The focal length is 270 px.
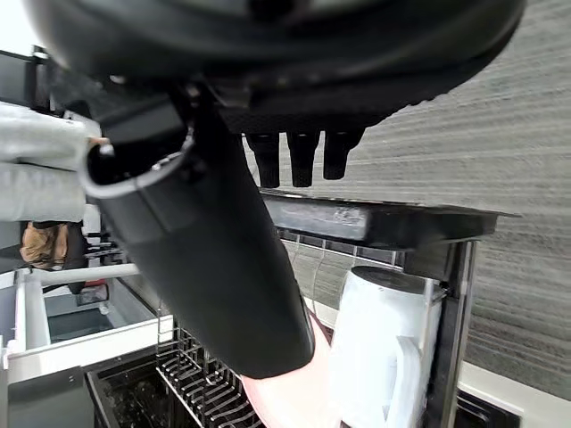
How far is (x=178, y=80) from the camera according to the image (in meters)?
0.046

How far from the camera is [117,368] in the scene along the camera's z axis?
499 mm

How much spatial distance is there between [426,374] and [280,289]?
0.534 ft

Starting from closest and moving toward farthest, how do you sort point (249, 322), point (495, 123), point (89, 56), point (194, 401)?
point (89, 56)
point (249, 322)
point (194, 401)
point (495, 123)

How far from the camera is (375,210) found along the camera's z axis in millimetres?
134

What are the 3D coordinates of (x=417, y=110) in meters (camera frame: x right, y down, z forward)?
(0.328, -0.276, 0.684)

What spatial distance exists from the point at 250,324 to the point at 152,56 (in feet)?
0.185

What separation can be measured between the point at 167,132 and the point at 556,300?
68.1 centimetres

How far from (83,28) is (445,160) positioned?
2.380 feet

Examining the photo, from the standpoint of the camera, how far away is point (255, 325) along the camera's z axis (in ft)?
0.214

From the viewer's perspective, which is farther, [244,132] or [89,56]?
[244,132]

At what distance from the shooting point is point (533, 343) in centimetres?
49.5

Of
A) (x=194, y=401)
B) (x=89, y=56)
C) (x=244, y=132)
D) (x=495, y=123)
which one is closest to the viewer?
(x=89, y=56)

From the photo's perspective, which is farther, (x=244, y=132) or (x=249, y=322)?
(x=244, y=132)

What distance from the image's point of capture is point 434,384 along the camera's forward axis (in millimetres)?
175

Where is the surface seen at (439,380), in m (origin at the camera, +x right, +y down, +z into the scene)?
(0.098, 0.106, 0.174)

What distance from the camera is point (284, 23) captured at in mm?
38

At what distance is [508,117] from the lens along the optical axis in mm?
547

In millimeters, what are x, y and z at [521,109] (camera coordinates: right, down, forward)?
(470, -220, 533)

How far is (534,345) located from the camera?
1.617 ft

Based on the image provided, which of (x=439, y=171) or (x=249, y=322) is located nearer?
(x=249, y=322)

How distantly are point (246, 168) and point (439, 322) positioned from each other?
0.176m

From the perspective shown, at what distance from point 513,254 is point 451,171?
21.4 cm
